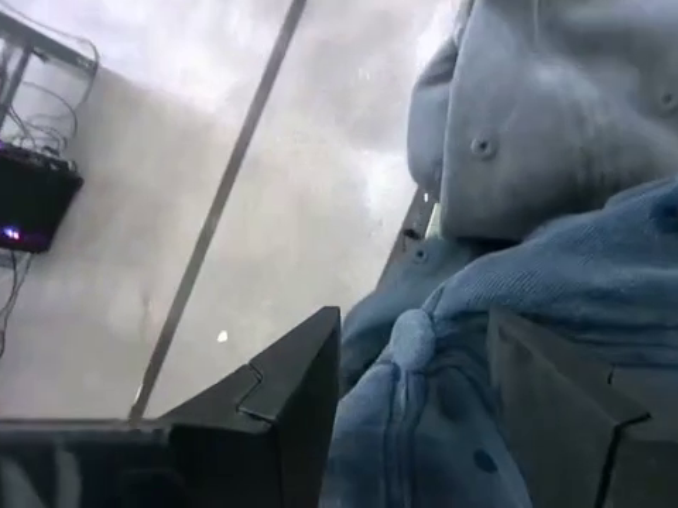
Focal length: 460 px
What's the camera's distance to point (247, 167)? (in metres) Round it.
Estimated at 1.84 metres.
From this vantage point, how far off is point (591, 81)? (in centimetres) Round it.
I'd estimate 14 centimetres.
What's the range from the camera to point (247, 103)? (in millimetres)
Looks like 1908 millimetres.
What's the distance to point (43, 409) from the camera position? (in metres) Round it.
It's roughly 2.32 metres from the lens.
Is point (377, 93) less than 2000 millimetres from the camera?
Yes.
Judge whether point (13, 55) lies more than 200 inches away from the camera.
No.
